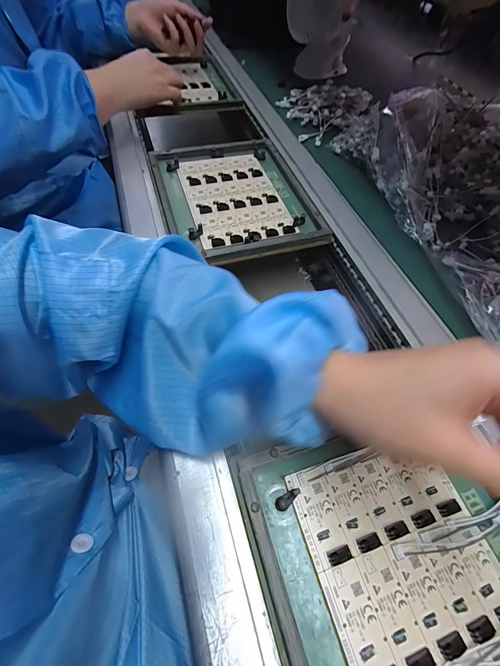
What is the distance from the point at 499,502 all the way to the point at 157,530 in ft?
1.232

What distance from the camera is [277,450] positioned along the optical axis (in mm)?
243

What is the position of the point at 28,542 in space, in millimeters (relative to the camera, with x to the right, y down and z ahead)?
(-161, 153, 216)

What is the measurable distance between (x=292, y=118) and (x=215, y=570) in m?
0.649

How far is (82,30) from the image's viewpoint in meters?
0.614

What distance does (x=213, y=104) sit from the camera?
22.48 inches

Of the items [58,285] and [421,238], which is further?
[421,238]

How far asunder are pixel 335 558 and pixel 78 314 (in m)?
0.250

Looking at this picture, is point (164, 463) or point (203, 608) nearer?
point (203, 608)

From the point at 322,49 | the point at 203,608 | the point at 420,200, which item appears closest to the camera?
the point at 203,608

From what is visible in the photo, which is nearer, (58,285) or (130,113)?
(58,285)

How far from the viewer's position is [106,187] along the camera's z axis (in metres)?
0.674

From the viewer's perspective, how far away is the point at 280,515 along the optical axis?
23.0 cm

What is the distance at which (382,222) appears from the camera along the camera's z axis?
1.460 feet

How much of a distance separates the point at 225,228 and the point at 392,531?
365mm

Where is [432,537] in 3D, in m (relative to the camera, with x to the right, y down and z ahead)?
(0.136, 0.153, 0.222)

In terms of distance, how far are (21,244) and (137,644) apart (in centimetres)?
40.4

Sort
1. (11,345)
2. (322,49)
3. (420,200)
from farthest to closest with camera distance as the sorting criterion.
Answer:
1. (322,49)
2. (420,200)
3. (11,345)

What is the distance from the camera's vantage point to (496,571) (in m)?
0.216

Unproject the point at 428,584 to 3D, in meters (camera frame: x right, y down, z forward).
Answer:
(0.126, 0.178, 0.211)

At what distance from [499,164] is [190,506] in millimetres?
550

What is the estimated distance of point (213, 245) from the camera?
1.238 feet

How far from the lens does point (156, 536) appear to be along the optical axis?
38.6 centimetres
